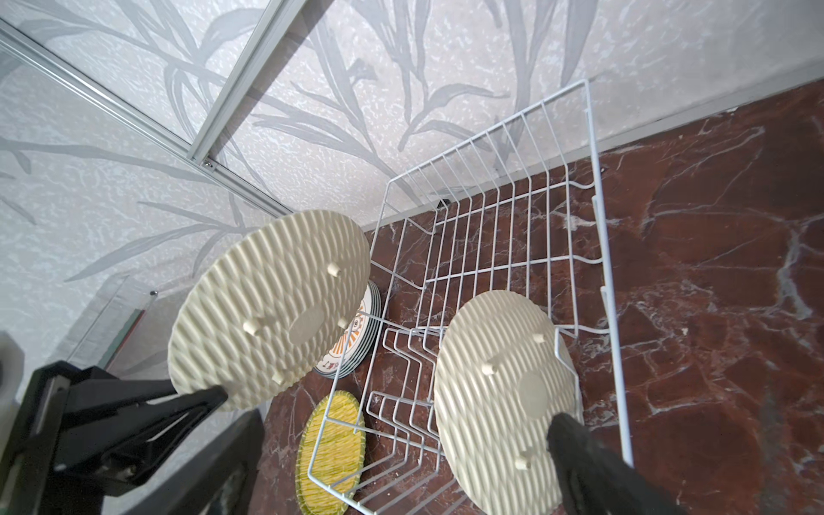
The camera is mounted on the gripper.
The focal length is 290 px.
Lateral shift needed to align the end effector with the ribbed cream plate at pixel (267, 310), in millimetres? 95 millimetres left
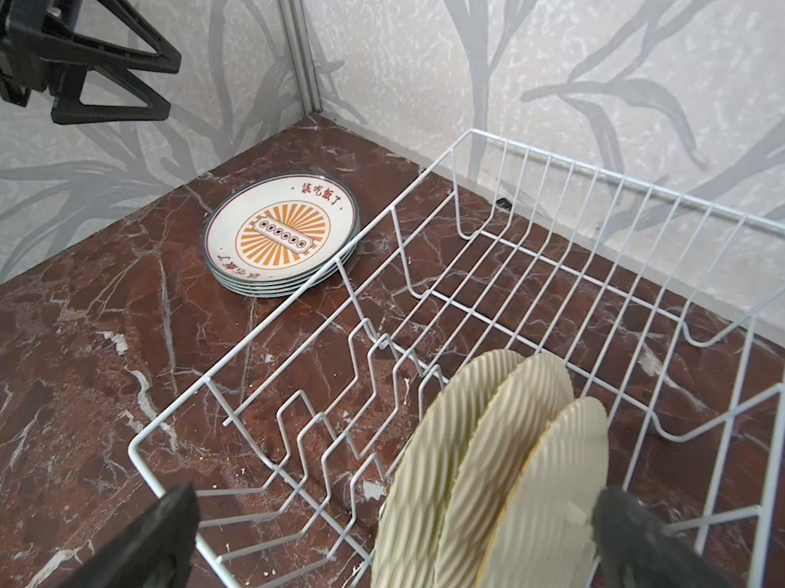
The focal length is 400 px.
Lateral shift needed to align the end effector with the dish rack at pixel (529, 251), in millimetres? 164 millimetres right
